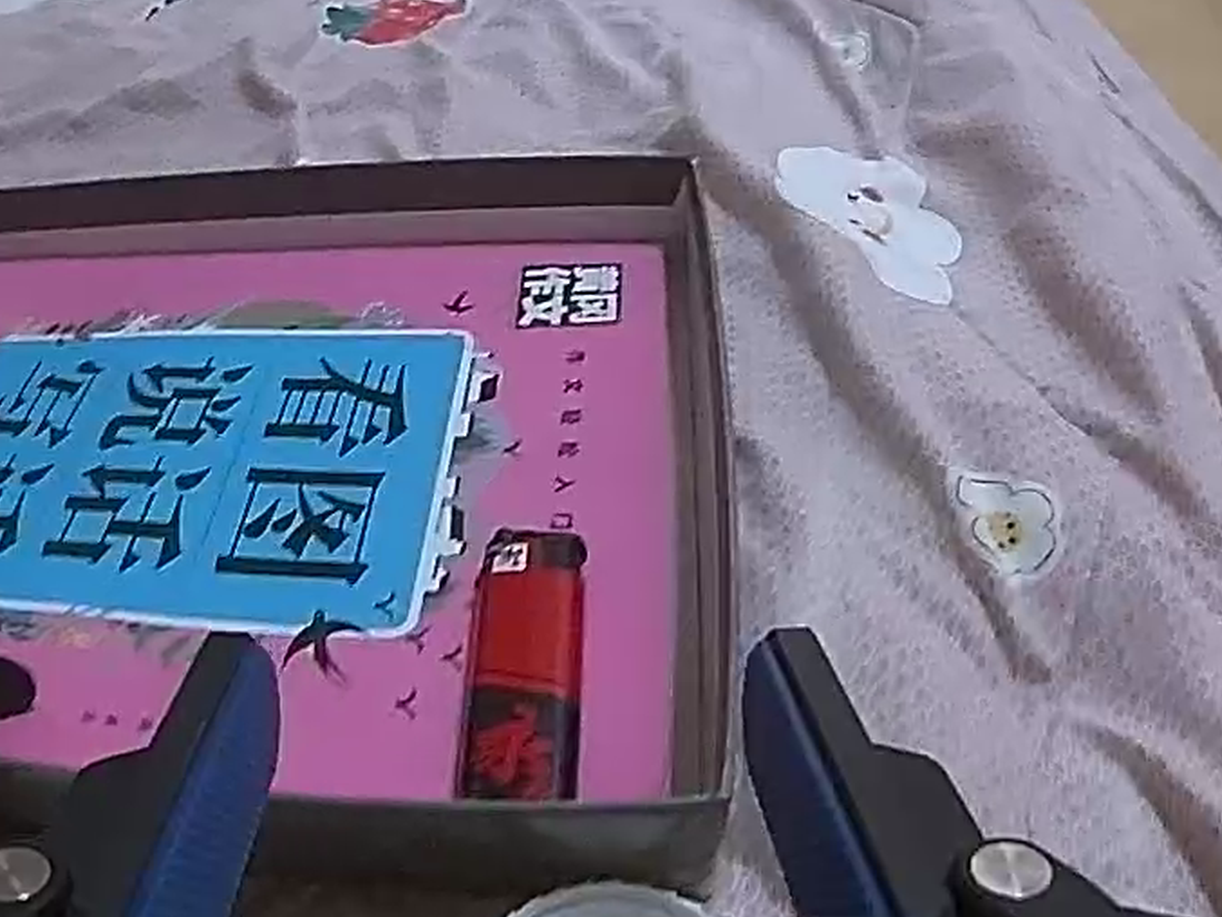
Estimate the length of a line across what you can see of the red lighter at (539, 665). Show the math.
Physical size ≈ 2.3 cm
Endpoints: (467, 663), (583, 667)
Size in the image = √((583 - 467)² + (667 - 663)²) = 116 px
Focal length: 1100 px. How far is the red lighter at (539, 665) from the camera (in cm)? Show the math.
Distance from the camera = focal length × physical size / size in the image = 1100 × 2.3 / 116 = 21.8 cm
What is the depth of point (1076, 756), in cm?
20.7
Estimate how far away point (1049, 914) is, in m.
0.067
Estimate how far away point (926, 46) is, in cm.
43.6
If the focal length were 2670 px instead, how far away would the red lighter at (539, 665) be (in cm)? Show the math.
Distance from the camera = focal length × physical size / size in the image = 2670 × 2.3 / 116 = 52.9 cm
